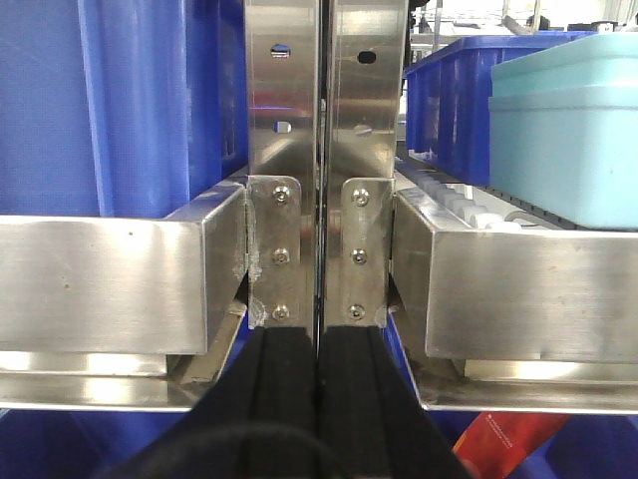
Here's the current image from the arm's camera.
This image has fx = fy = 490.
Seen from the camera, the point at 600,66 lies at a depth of 0.320m.
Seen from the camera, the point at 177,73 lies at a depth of 0.291m.
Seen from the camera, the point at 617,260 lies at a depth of 0.244m.
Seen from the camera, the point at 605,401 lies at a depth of 0.273m.
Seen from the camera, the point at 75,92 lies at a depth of 0.268m.
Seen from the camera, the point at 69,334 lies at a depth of 0.242m.
